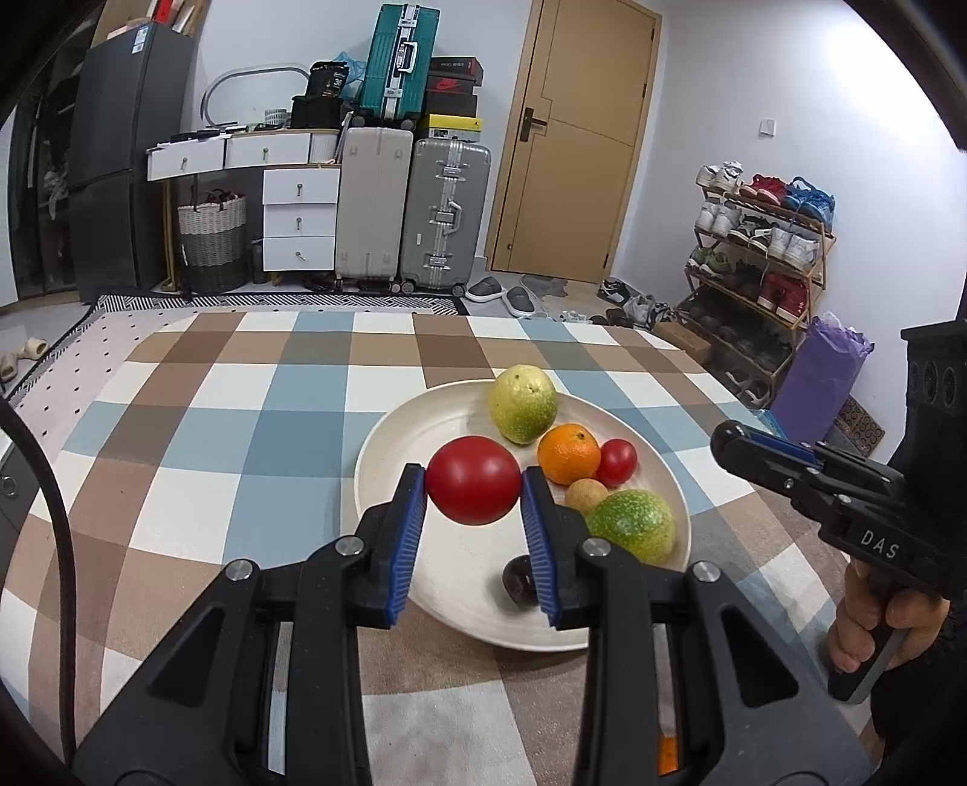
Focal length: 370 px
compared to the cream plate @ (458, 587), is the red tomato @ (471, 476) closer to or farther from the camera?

Closer.

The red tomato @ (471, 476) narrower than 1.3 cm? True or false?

False.

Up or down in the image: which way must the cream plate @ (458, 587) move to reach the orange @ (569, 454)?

Up.

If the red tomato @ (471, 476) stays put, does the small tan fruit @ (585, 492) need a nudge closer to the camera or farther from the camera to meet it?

Closer.

